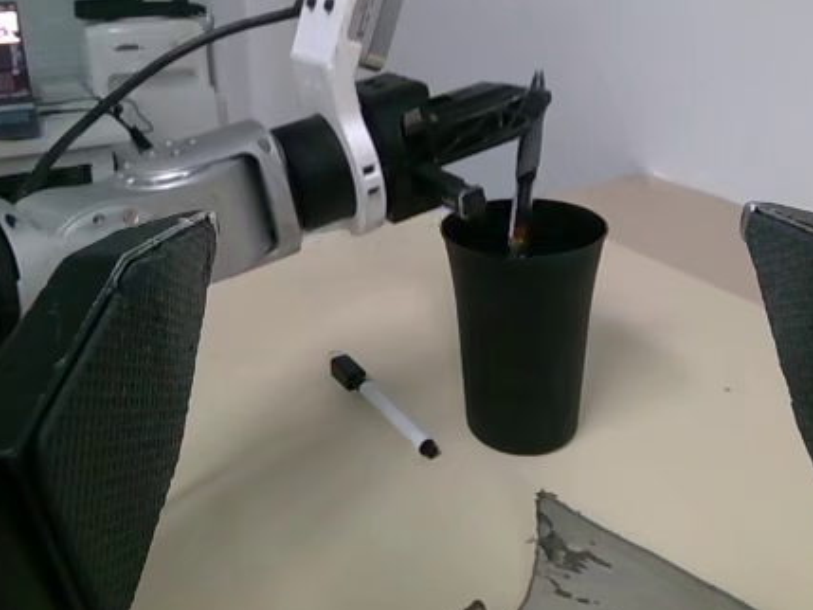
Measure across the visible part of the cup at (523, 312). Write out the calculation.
True size ≈ 12.6 cm
Endpoints: (523, 207), (523, 455)
Size in pixels = 455 − 207 = 248 px
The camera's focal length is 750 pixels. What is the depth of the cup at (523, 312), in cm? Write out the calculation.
Distance from the camera = focal length × true size / size in pixels = 750 × 12.6 / 248 = 38.1 cm
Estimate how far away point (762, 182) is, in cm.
69.9
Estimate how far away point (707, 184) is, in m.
0.748
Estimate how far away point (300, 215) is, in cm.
31.3
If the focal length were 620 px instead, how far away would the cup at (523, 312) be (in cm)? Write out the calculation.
Distance from the camera = focal length × true size / size in pixels = 620 × 12.6 / 248 = 31.5 cm
